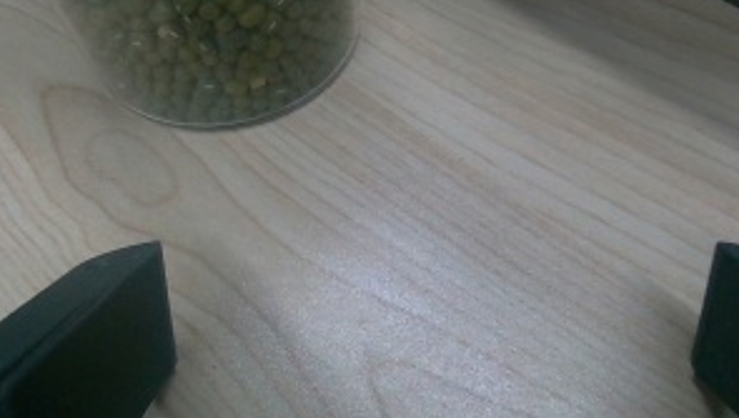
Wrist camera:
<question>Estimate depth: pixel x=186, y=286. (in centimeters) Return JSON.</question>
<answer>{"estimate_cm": 9.7}</answer>
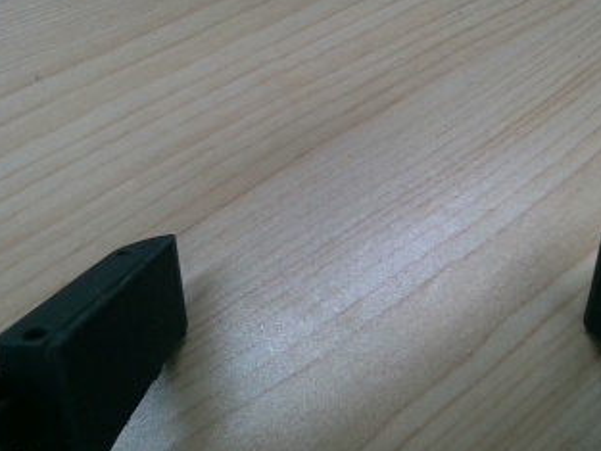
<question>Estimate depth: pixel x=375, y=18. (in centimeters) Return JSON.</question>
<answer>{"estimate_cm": 16.3}</answer>
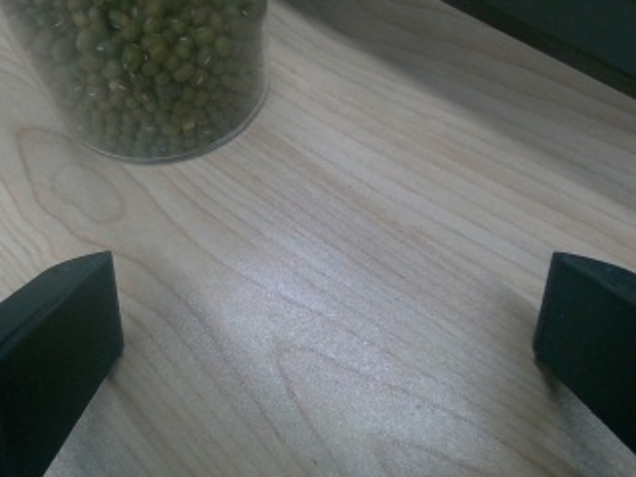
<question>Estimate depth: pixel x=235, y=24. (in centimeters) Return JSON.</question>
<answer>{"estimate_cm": 9.1}</answer>
